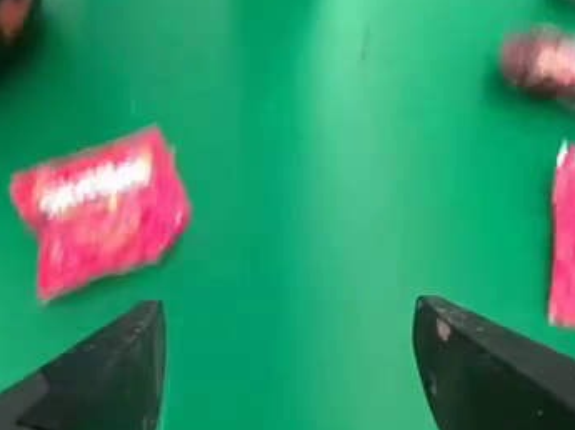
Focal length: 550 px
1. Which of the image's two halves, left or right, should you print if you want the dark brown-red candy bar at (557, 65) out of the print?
left
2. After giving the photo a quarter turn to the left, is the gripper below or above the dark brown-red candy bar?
below
